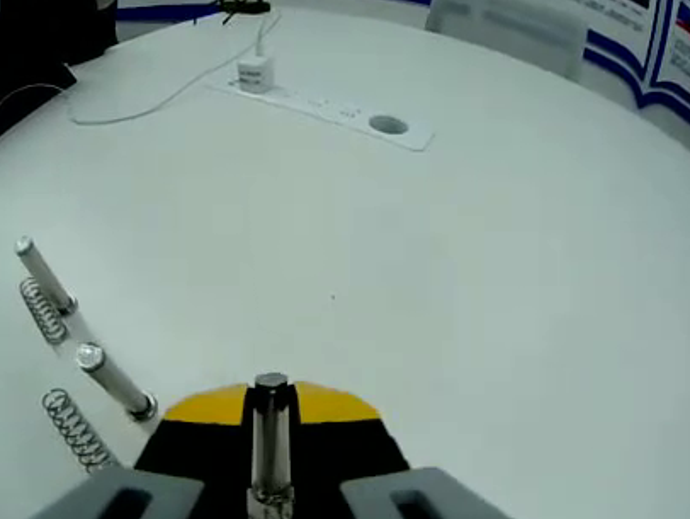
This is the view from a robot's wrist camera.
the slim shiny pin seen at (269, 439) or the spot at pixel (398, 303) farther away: The spot at pixel (398, 303).
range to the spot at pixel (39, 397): 5 in.
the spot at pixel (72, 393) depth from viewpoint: 5 in.
